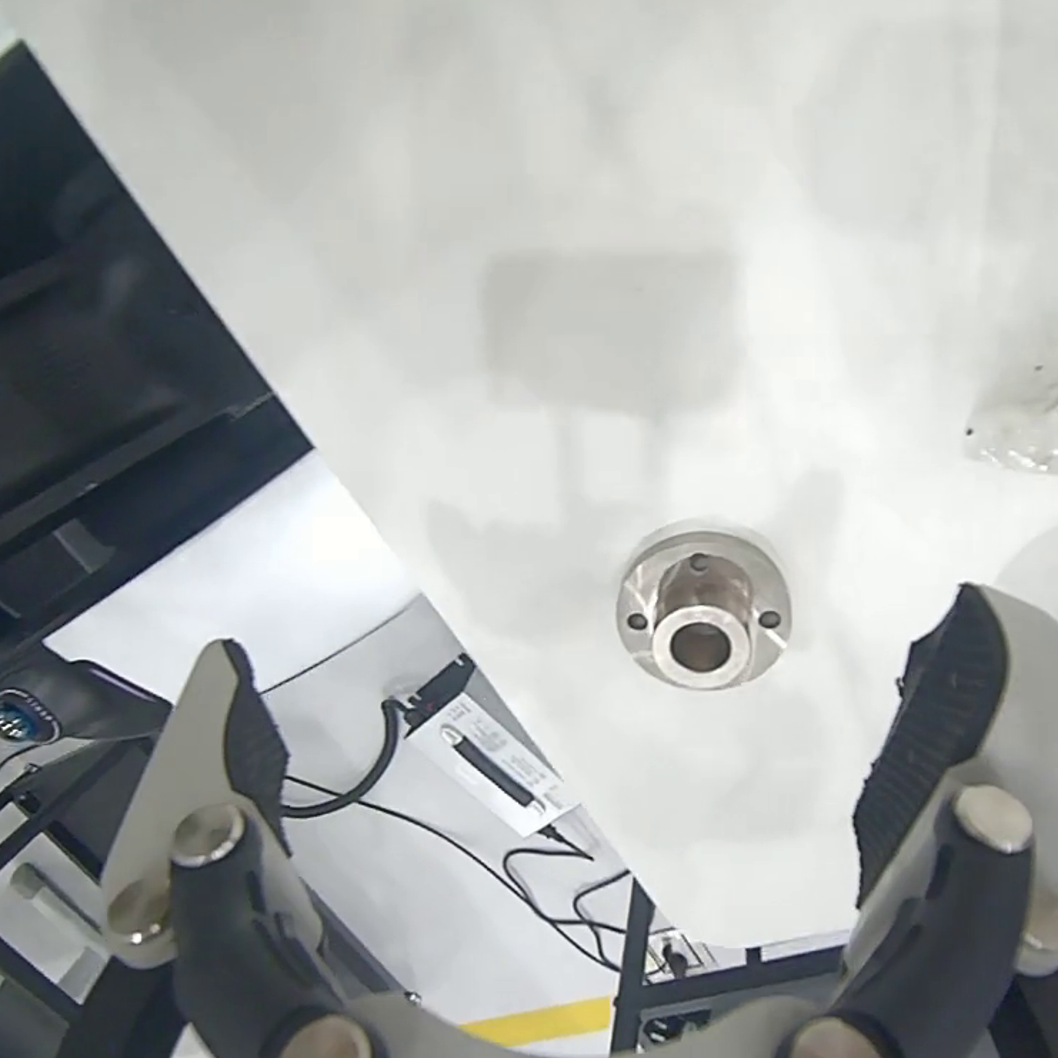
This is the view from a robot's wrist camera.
distance from camera to the small metal flanged fitting at (706,607)?
Answer:
0.204 m.
Before I pick it up, is the small metal flanged fitting at (706,607) wider than 0.09 m? Answer yes or no.
Answer:
No.
